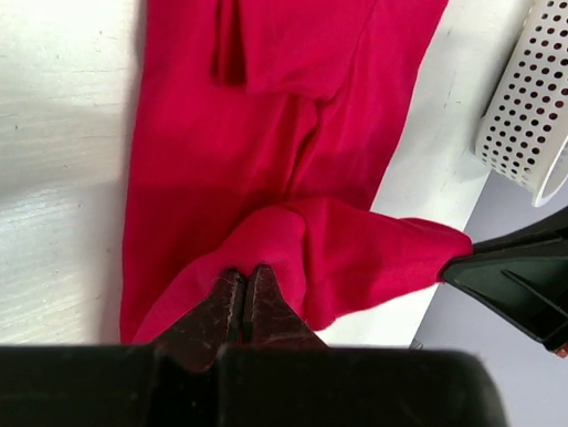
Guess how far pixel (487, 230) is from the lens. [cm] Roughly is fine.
71 cm

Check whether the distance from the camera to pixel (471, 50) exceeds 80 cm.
No

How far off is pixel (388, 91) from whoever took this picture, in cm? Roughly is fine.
27 cm

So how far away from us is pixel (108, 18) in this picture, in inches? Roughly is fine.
5 in

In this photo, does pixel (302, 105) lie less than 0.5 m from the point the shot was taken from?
Yes

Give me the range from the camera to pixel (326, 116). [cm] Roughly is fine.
22 cm

